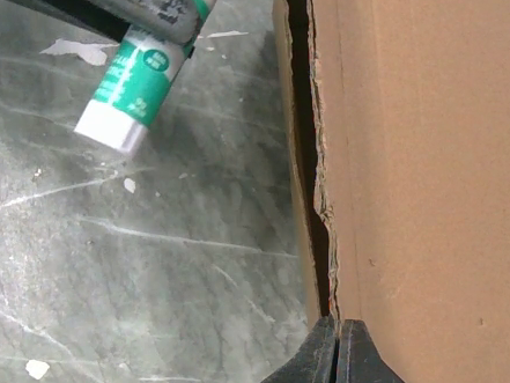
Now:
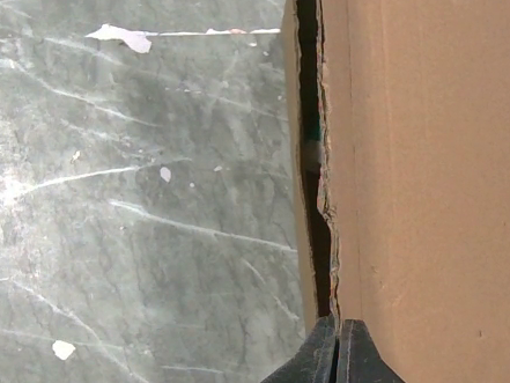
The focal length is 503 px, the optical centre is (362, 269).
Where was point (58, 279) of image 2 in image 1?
[27, 298]
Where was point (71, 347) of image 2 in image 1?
[45, 366]
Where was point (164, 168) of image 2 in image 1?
[128, 179]
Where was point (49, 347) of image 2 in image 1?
[22, 367]
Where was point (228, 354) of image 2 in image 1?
[205, 362]
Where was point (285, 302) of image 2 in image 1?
[259, 305]
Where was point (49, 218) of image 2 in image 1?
[14, 237]
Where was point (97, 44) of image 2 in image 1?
[52, 60]
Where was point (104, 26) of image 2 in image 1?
[58, 41]
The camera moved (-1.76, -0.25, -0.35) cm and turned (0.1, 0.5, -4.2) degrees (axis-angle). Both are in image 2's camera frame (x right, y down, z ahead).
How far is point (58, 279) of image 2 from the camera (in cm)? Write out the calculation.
In image 1: (27, 298)
Lens distortion: small
Without the rotation = (27, 298) rotated by (-0.1, -0.5, 4.2) degrees = (19, 274)
Parallax in x = 19 - 58 = -39 px
Pixels from centre = 19 - 362 = -343 px
Depth = (focal length * move right - pixels from centre * move ahead) / parallax = (503 * (-1.76) - (-343) * (-0.35)) / (-39) = (-885.28 - 120.05) / (-39) = -1005.33 / (-39) = 25.8 cm
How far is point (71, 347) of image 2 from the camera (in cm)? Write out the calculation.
In image 1: (45, 366)
Lens distortion: small
Without the rotation = (45, 366) rotated by (-0.1, -0.5, 4.2) degrees = (32, 344)
Parallax in x = 32 - 71 = -39 px
Pixels from centre = 32 - 362 = -330 px
Depth = (focal length * move right - pixels from centre * move ahead) / parallax = (503 * (-1.76) - (-330) * (-0.35)) / (-39) = (-885.28 - 115.5) / (-39) = -1000.78 / (-39) = 25.7 cm
